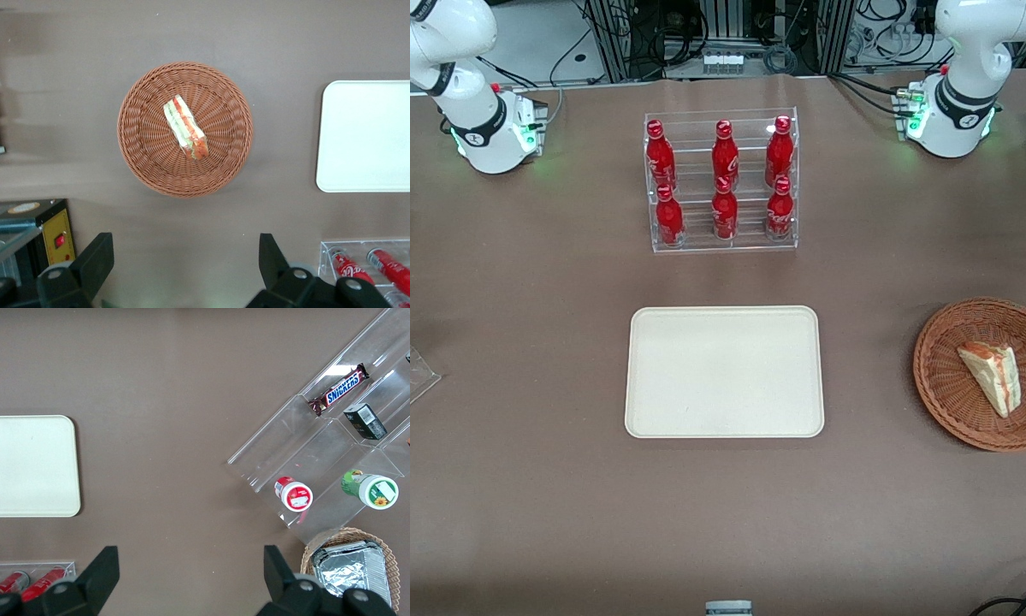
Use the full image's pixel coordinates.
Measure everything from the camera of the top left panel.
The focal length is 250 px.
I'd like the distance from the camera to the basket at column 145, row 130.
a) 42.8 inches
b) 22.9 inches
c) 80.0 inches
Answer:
b
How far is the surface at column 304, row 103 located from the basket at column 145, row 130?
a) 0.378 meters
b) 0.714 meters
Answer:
a
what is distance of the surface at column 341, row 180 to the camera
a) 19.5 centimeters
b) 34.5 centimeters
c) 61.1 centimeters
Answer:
c
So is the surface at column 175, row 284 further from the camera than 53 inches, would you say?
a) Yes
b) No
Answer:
b
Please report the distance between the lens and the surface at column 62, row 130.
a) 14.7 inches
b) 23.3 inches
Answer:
b
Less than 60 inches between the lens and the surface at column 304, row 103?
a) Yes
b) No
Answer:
a
